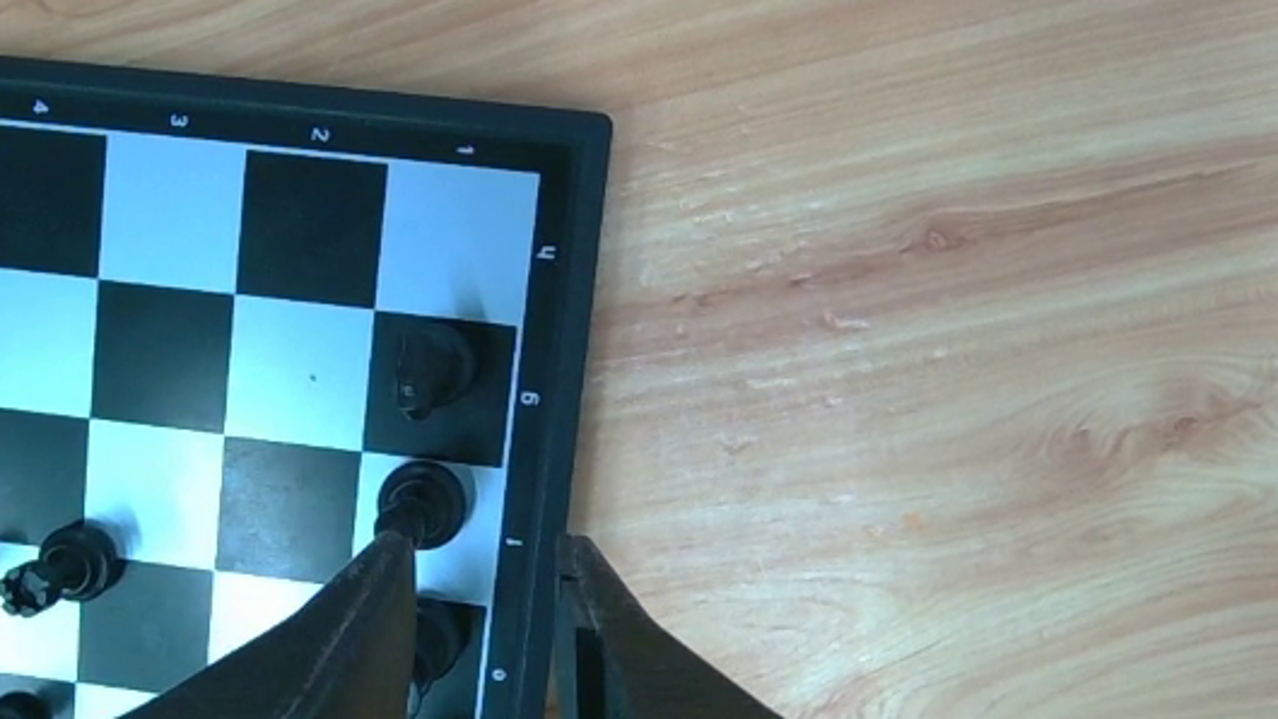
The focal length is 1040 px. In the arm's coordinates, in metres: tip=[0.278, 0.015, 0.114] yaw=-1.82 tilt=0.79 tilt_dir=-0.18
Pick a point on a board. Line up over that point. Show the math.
Board: pixel (39, 285)
Spot straight below the gripper: (524, 482)
Error right in the picture ~ -0.109 m
Error up in the picture ~ 0.043 m
Picture right, in the arm's axes = (cos(yaw), sin(yaw)) = (cos(-1.82), sin(-1.82)) = (-0.247, -0.969)
Picture up, in the arm's axes = (-sin(yaw), cos(yaw)) = (0.969, -0.247)
Move = error right * picture right + error up * picture up = -0.109 * (-0.247, -0.969) + 0.043 * (0.969, -0.247) = (0.069, 0.095) m
Target = tip + move = (0.278, 0.015) + (0.069, 0.095) = (0.347, 0.110) m
Length of the move = sqrt(0.069**2 + 0.095**2) = 0.117 m
Lined up before moving (within 0.02 m)? 0.117 >= 0.02, so no
